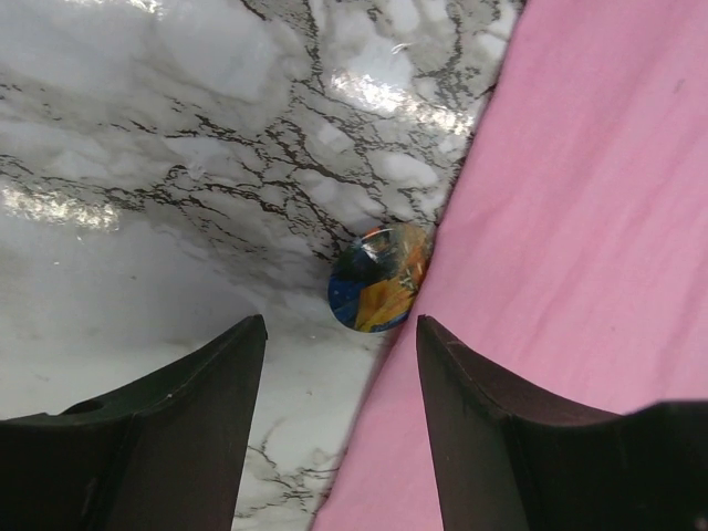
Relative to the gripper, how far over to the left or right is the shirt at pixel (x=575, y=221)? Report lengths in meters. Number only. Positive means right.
0.096

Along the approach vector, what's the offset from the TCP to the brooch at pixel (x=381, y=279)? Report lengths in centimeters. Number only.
1.4

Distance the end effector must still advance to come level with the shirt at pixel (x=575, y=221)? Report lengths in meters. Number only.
0.047

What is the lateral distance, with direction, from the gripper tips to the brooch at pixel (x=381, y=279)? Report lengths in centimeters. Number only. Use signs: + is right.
1.5

